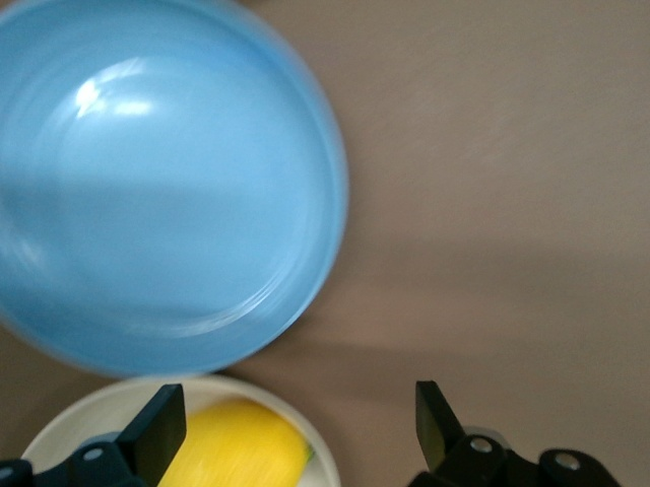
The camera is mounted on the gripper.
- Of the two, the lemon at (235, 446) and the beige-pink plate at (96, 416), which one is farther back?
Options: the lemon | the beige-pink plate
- the beige-pink plate
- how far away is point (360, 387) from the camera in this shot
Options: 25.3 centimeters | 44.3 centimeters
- 25.3 centimeters
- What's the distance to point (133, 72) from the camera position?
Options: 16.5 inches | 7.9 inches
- 7.9 inches
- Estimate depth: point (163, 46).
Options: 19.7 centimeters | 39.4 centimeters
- 19.7 centimeters
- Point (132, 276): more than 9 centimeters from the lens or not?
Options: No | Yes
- Yes
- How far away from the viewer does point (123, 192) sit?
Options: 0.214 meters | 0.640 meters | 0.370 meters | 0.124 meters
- 0.214 meters
